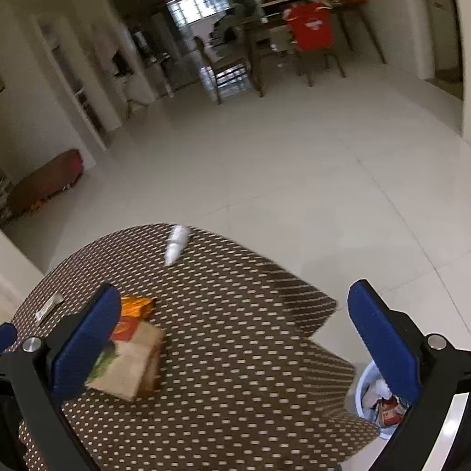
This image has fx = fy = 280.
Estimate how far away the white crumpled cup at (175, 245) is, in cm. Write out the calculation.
Physical size ≈ 6.4 cm
Edges: (169, 266), (183, 225)
Apparent size = √((183 − 169)² + (266 − 225)²) = 43 px
Distance from the camera = focal length × physical size / apparent size = 280 × 6.4 / 43 = 41.7 cm
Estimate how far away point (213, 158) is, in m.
2.134
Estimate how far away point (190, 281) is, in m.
0.354
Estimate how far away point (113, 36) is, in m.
3.643
